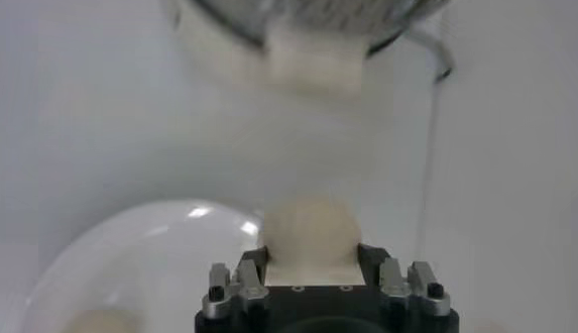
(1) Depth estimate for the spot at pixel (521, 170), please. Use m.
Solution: 0.57 metres
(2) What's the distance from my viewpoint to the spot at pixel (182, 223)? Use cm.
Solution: 40 centimetres
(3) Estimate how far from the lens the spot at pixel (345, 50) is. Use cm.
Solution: 27 centimetres
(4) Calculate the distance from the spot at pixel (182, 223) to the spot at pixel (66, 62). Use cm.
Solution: 22 centimetres
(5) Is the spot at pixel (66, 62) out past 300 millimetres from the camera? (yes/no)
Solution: yes
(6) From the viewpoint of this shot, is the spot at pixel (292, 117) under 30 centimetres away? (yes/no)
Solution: no
